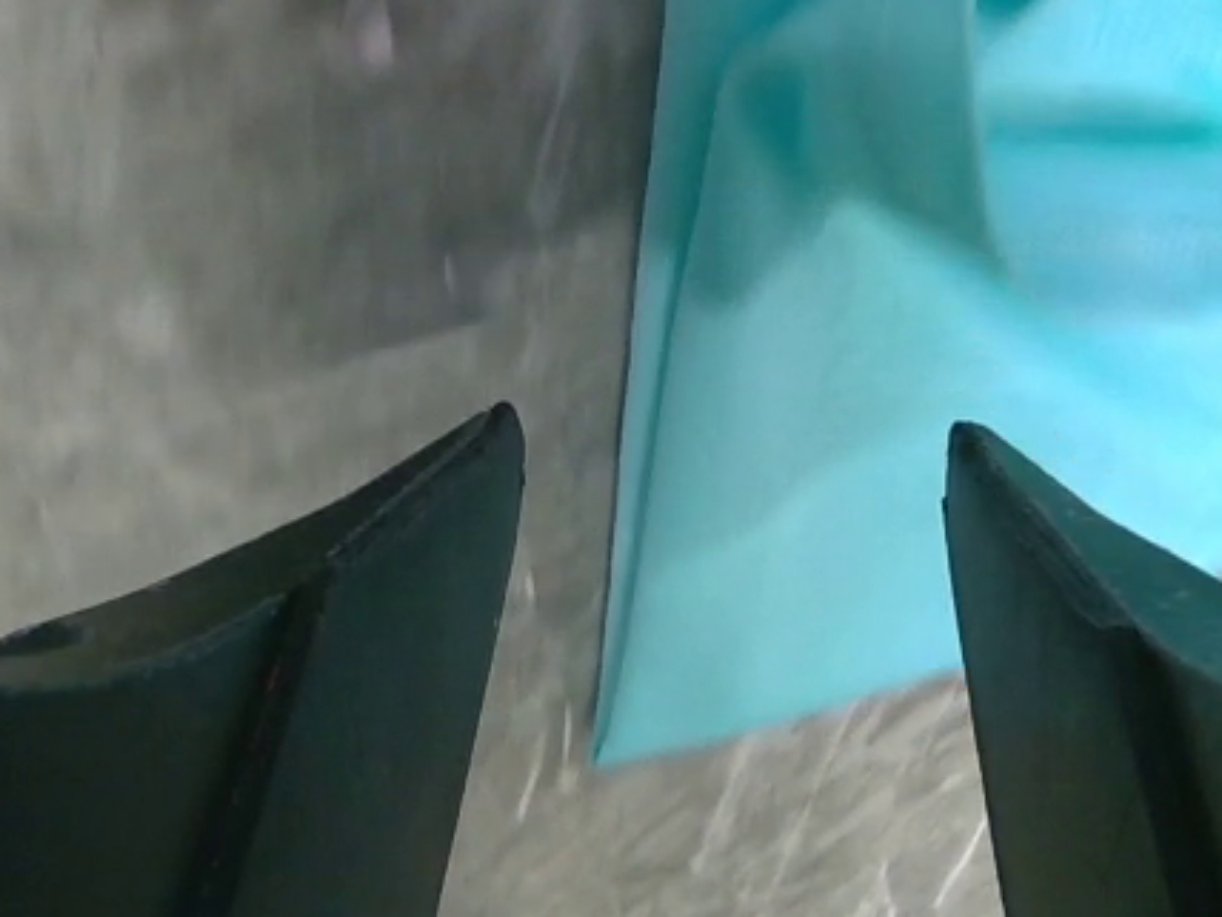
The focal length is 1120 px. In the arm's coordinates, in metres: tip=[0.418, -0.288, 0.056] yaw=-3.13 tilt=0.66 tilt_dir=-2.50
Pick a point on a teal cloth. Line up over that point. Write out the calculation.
Teal cloth: pixel (1163, 15)
Spot straight below the gripper: (608, 314)
Error right in the picture: about 0.088 m
Error up in the picture: about 0.042 m
Picture right, in the arm's axes = (cos(yaw), sin(yaw)) = (cos(-3.13), sin(-3.13)) = (-1.000, -0.012)
Picture up, in the arm's axes = (-sin(yaw), cos(yaw)) = (0.012, -1.000)
Move = error right * picture right + error up * picture up = 0.088 * (-1.000, -0.012) + 0.042 * (0.012, -1.000) = (-0.087, -0.043) m
Target = tip + move = (0.418, -0.288) + (-0.087, -0.043) = (0.331, -0.331) m
Distance to move = sqrt((-0.087)^2 + (-0.043)^2) = 0.097 m
Lined up already (within 0.02 m)? 0.097 >= 0.02, so no
